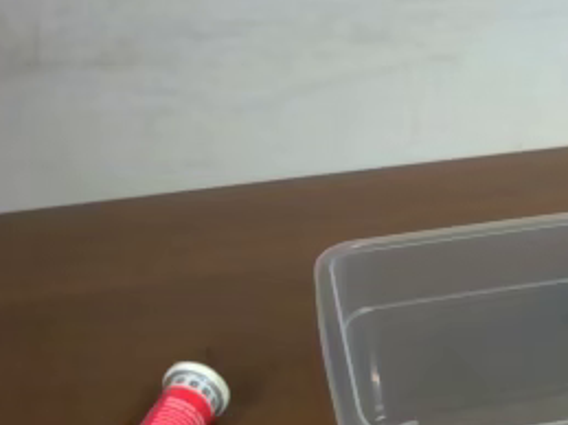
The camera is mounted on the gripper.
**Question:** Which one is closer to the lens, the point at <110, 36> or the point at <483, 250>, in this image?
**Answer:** point at <483, 250>

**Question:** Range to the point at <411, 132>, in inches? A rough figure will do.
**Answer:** 25

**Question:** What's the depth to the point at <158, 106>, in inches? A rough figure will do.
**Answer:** 24

